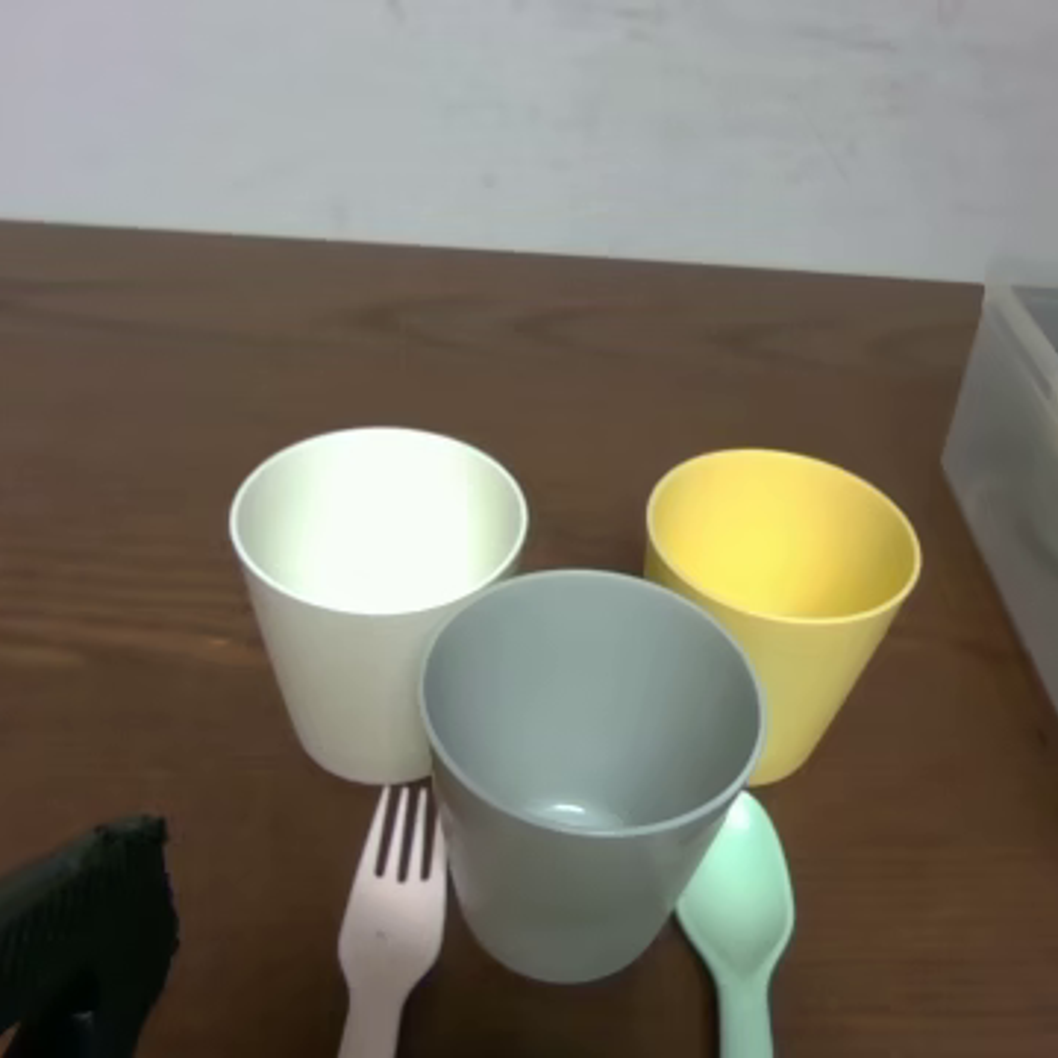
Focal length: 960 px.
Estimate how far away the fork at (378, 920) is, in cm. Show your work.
Actual span ≈ 2.6 cm
Opposite edges: (343, 914), (442, 931)
Apparent span = √((442 − 343)² + (931 − 914)²) = 100 px
Depth = focal length × actual span / apparent span = 960 × 2.6 / 100 = 25.0 cm
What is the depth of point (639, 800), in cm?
26.7
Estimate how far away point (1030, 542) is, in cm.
35.7
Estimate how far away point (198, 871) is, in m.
0.25
